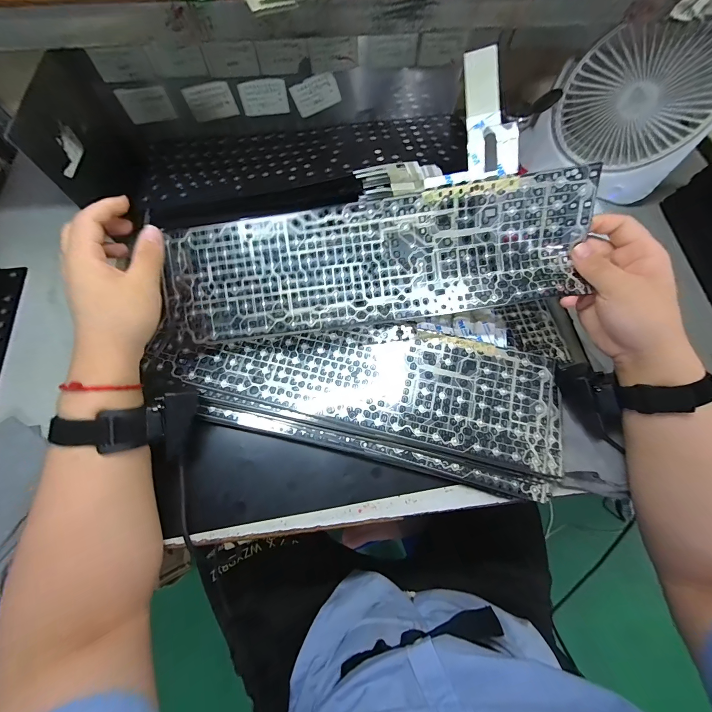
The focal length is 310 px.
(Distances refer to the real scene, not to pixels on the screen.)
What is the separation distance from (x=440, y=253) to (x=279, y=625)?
544 mm

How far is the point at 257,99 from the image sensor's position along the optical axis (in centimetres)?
41.2

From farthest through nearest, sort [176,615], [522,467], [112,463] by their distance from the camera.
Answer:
[176,615], [522,467], [112,463]

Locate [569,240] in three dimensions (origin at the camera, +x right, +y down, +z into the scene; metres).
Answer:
(0.206, -0.112, 0.297)

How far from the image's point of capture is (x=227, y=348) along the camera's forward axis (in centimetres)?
35.2

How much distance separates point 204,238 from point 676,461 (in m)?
0.502

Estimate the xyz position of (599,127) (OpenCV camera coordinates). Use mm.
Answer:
(341, -320, 430)

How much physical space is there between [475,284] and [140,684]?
439 millimetres

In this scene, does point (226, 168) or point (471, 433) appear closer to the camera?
point (471, 433)

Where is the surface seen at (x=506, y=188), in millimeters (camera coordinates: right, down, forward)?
(140, -155, 285)

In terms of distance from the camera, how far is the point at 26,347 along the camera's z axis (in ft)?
1.298

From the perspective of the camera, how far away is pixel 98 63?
1.189ft

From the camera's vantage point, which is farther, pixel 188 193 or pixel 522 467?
pixel 188 193

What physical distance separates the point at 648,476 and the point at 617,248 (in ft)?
0.735

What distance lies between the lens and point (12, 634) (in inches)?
8.58

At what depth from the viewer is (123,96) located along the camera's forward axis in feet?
1.296

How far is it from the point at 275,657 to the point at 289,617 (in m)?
0.044

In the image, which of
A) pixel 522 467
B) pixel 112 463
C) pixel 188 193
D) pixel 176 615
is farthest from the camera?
pixel 176 615

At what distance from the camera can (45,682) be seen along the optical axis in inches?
8.26

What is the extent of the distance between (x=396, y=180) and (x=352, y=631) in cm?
59.1

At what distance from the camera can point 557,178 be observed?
27.5 centimetres

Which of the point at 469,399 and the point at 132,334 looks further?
the point at 469,399

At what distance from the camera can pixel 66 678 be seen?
214mm
